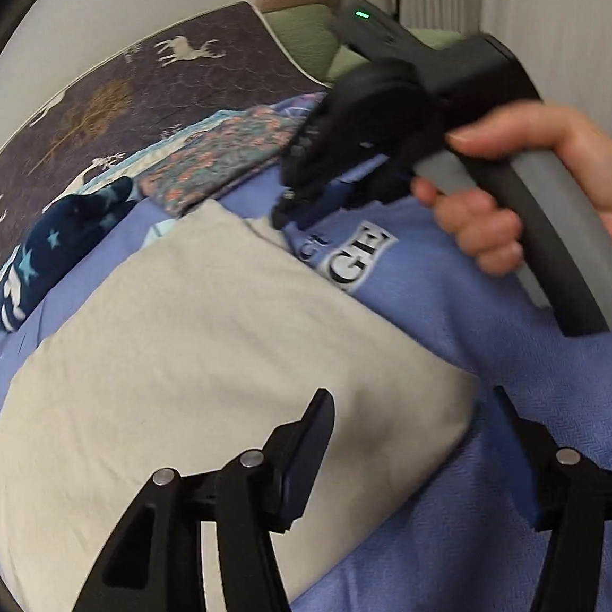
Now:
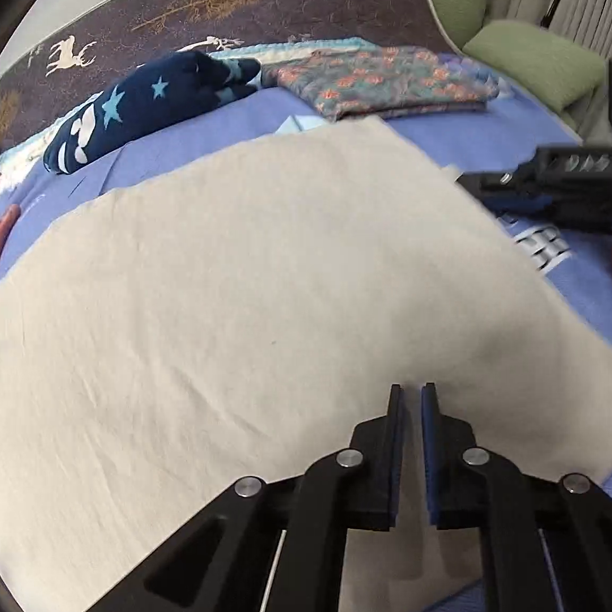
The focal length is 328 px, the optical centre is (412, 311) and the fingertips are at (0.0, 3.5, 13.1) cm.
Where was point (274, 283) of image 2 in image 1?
[143, 377]
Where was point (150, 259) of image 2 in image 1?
[75, 386]
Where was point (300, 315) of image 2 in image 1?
[159, 396]
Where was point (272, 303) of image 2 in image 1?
[143, 393]
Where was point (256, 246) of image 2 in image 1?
[131, 353]
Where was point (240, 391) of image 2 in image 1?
[135, 462]
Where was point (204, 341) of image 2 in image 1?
[111, 433]
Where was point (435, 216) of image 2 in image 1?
[245, 275]
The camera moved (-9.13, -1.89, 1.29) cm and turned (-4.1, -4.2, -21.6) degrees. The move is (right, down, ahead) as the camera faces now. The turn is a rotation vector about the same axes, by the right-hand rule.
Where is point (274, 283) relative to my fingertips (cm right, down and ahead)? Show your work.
In image 1: (143, 377)
Lens distortion: too large to triangulate
Estimated depth: about 14.9 cm
Right of the camera: about -6.7 cm
Down from the camera: about -1.4 cm
Offset = (right, down, depth) - fingertips = (-6.7, -1.4, 14.9) - (0.0, 3.5, 13.1) = (-6.7, -4.9, 1.8) cm
Would closing now pinch that exact spot? no
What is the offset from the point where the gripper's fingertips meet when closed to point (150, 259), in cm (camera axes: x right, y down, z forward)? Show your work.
In image 1: (75, 386)
Lens distortion: too large to triangulate
Estimated depth: about 14.6 cm
Right of the camera: about -15.5 cm
Down from the camera: about -3.1 cm
Offset = (right, down, depth) - fingertips = (-15.5, -3.1, 14.6) - (0.0, 3.5, 13.1) = (-15.5, -6.6, 1.5) cm
Would closing now pinch that exact spot? no
